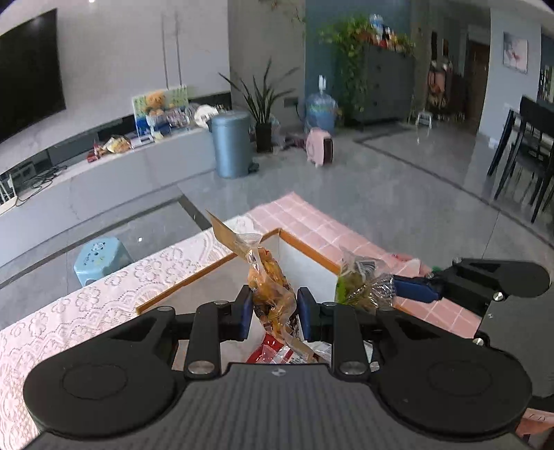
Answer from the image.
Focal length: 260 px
camera range to the point at column 66, row 188 (cm): 111
lens-to-point at column 146, row 147 distance (cm): 135
measured depth of the point at column 290, row 111 (cm): 222
